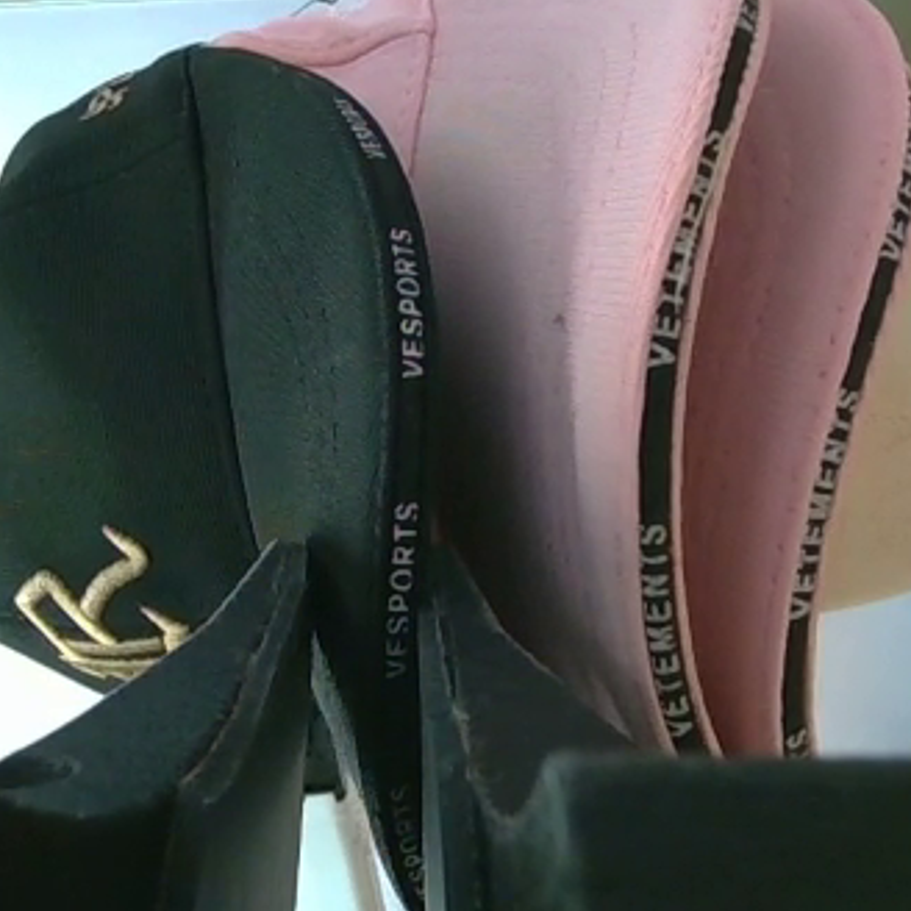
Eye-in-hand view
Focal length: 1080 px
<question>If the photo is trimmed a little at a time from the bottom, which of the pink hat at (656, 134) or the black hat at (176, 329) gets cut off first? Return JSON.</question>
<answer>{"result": "the black hat"}</answer>
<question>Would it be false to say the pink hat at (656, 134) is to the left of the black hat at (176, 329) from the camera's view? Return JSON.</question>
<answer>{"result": "yes"}</answer>
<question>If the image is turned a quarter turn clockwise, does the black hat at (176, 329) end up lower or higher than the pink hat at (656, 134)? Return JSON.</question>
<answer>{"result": "higher"}</answer>
